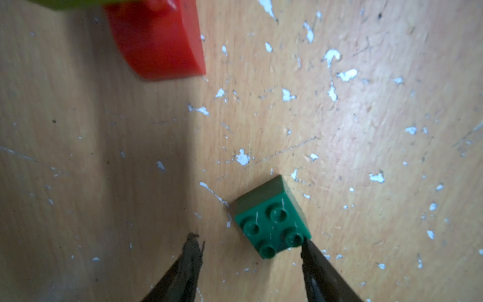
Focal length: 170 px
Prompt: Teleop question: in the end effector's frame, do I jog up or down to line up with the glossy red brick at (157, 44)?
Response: For pointing at the glossy red brick at (157, 44), the required vertical shift in gripper coordinates is up.

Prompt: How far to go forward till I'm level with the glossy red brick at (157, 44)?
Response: 1.8 centimetres in the pointing direction.

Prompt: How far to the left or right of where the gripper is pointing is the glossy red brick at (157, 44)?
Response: Roughly 3.7 centimetres to the left for the glossy red brick at (157, 44).

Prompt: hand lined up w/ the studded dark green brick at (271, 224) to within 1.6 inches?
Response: yep

